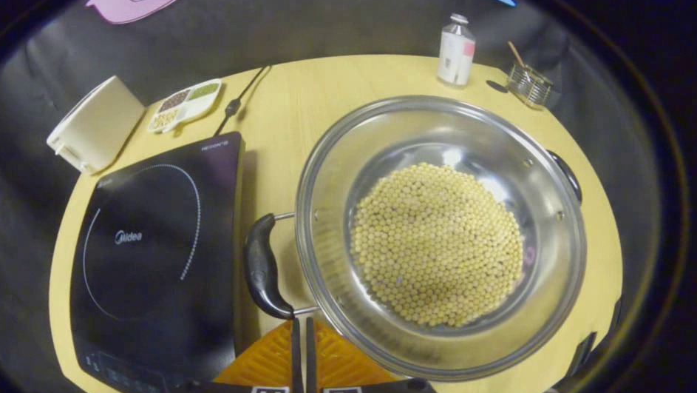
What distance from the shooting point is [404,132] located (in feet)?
0.79

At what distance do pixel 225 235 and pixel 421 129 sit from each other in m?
0.23

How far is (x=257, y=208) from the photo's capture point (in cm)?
24.5

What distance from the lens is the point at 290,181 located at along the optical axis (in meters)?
0.27

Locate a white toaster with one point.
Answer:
(94, 132)

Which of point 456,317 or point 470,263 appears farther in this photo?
point 470,263

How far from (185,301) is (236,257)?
0.203ft

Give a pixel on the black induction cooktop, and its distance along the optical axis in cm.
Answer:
[154, 247], 15.7 cm

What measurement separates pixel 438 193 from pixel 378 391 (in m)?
0.23

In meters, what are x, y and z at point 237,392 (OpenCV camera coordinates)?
(-0.034, 0.076, 0.047)

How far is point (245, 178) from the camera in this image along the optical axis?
26.8cm

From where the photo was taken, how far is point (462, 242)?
0.22m

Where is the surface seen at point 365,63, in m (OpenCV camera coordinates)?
(0.053, -0.328, 0.441)

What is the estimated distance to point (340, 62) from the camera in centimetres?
44.4

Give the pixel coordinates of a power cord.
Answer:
(232, 108)

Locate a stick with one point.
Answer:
[516, 53]

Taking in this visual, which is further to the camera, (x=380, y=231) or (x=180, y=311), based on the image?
(x=380, y=231)

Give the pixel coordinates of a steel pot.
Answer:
(538, 188)

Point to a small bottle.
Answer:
(455, 51)

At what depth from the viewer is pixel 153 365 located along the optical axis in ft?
0.31

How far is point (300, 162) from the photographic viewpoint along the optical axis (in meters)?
0.28

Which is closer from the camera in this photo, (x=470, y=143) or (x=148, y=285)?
(x=148, y=285)

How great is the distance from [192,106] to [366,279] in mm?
427
